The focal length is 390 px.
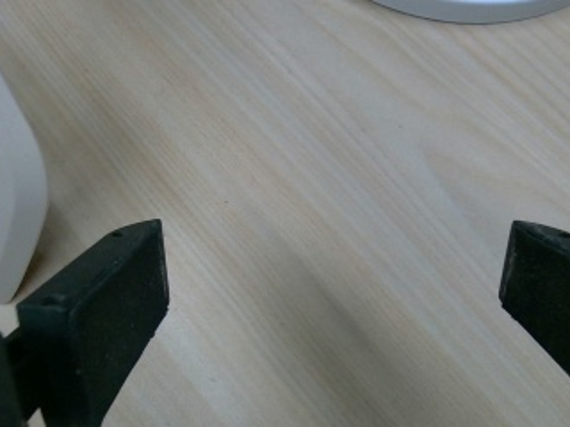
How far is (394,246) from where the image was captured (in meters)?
0.157

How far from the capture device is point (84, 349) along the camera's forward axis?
6.3cm

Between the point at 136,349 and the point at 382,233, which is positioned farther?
the point at 382,233

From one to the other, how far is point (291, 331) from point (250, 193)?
0.059 meters

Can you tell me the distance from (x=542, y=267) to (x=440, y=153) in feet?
0.300

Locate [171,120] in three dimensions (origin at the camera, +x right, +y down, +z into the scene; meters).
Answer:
(-0.049, -0.041, 0.171)

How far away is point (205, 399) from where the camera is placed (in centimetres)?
14.7

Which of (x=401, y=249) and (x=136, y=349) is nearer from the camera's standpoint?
(x=136, y=349)

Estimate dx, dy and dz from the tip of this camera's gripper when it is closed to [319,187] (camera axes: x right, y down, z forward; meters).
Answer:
(0.001, -0.017, 0.051)

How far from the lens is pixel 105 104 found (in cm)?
17.3

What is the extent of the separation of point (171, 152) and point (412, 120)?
105 millimetres

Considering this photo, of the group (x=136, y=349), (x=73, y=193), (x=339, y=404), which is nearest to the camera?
(x=136, y=349)

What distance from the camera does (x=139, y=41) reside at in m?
0.180

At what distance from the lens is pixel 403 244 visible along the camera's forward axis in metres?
0.157

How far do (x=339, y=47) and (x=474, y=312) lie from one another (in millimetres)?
129

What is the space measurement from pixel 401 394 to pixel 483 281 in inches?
2.16

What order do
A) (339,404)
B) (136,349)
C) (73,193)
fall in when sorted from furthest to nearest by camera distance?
(73,193), (339,404), (136,349)

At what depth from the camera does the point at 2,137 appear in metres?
0.122

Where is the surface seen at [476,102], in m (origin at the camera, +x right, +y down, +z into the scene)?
(0.085, -0.050, 0.168)

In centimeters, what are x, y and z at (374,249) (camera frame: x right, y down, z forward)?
(3.7, 1.5, 15.7)

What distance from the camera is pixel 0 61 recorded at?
18.0 centimetres

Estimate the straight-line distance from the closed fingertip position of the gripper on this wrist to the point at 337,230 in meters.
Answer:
0.048

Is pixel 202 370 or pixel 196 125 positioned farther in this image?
pixel 196 125

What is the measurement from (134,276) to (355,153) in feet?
0.367

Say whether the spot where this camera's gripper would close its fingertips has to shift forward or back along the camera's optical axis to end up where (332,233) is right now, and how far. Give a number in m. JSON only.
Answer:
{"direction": "forward", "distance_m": 0.047}

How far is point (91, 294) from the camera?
0.065 m

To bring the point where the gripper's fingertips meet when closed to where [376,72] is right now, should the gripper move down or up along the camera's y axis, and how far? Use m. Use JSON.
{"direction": "up", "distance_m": 0.070}
